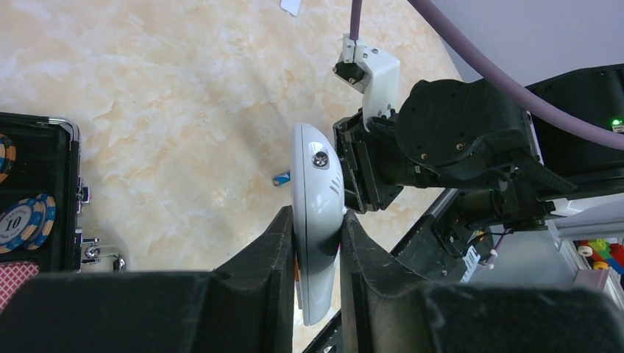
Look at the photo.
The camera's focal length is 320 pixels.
For this image, determine the depth of the spot at (x=344, y=251).
A) 6cm B) 12cm
B
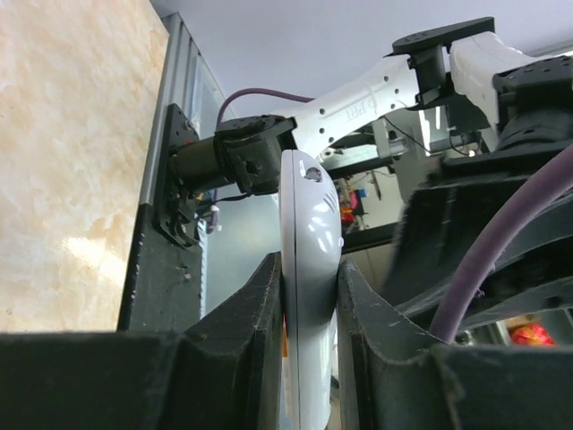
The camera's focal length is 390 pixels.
For this image, determine the depth of the spot at (x=60, y=83).
A) 8cm B) 16cm C) 33cm
C
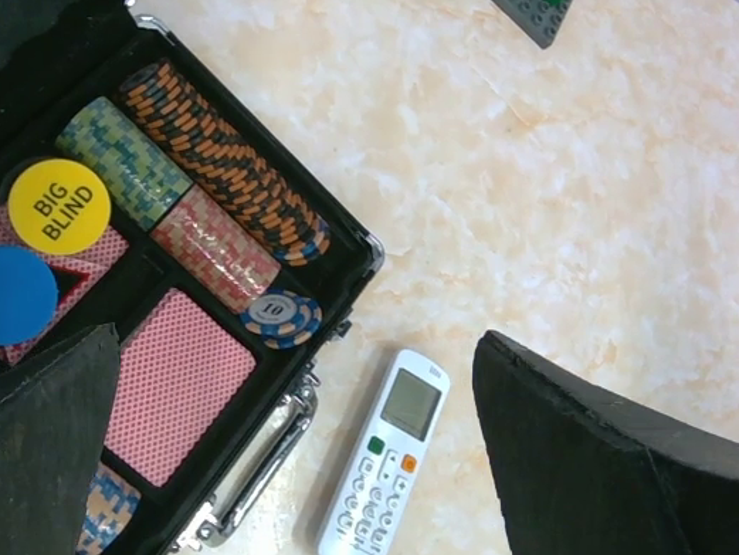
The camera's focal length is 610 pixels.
For this image, determine the depth of the spot at (x=390, y=141).
A) 45cm B) 75cm C) 28cm
A
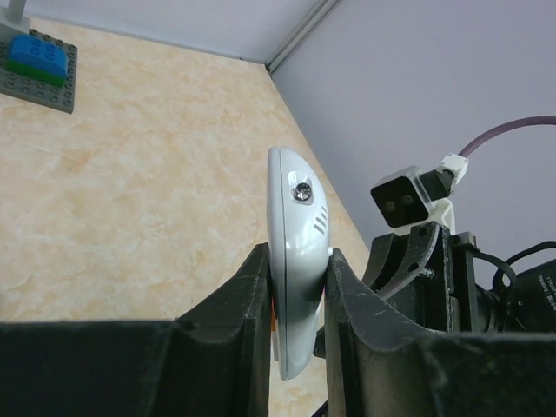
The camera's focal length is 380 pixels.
For this image, determine the depth of the spot at (x=102, y=234).
A) 6cm B) 24cm C) 12cm D) 48cm
D
